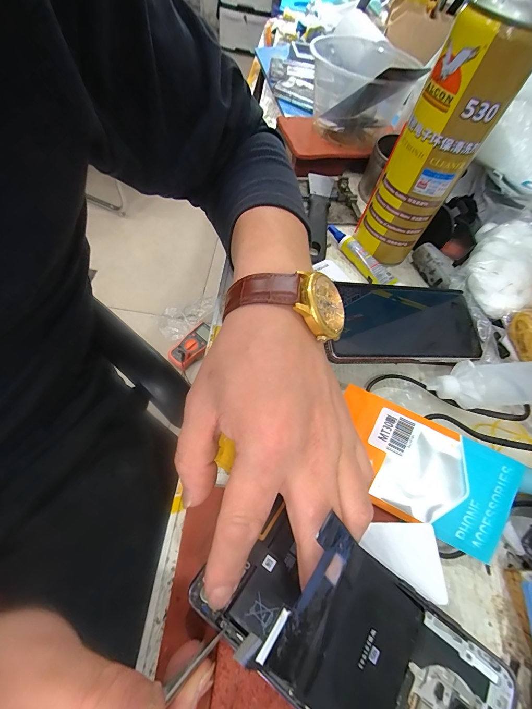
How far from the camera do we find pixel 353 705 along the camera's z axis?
133 millimetres

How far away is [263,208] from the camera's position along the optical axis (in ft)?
0.74

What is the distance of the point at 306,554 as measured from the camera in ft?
0.45

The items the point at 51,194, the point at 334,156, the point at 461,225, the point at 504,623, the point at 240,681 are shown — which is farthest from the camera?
the point at 334,156

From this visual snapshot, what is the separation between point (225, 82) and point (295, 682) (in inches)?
14.04

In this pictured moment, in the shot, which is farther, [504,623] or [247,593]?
[504,623]

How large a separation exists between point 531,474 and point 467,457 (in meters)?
0.06

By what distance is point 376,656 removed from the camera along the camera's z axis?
0.470ft

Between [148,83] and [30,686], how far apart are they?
0.32 metres

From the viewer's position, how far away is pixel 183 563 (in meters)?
0.19

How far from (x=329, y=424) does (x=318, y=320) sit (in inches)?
2.20

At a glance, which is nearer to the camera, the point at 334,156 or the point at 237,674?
the point at 237,674

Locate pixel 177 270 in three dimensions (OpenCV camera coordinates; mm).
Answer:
(-391, -371, 1379)

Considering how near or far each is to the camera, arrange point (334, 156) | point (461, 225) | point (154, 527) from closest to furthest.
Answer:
point (154, 527), point (461, 225), point (334, 156)

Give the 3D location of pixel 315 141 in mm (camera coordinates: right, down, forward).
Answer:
(70, -302, 440)

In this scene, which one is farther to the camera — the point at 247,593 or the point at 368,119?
the point at 368,119

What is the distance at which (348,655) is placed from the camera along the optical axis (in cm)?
13.6

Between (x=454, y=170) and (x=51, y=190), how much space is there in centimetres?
30.5

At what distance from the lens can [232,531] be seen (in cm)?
13.9

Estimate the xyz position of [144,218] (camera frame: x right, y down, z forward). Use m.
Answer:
(-0.593, -0.666, 1.521)

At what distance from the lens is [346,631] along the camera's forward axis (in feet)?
0.45

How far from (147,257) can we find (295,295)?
146.3 cm

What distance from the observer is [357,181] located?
451 mm
